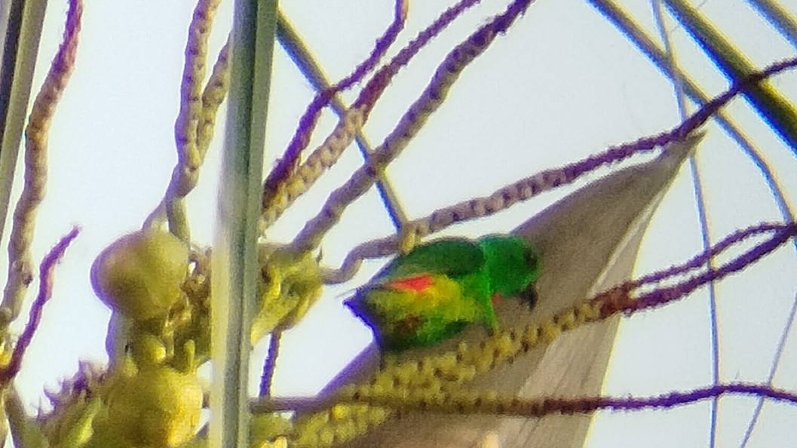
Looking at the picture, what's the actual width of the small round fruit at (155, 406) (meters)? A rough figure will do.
0.05 meters

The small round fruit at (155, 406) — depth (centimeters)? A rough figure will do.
74 centimeters

